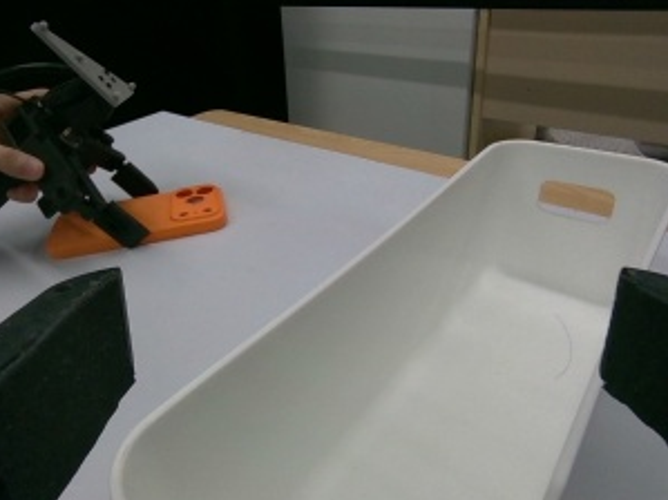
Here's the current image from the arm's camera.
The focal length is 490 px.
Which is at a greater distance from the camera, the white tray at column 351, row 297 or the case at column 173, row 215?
case
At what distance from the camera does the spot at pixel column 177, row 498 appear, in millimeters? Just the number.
146
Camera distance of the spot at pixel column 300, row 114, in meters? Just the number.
1.955
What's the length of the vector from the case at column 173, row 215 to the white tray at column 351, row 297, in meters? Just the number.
0.268
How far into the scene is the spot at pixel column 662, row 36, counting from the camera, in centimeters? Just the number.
116.5
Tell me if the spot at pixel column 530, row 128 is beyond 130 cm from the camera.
yes
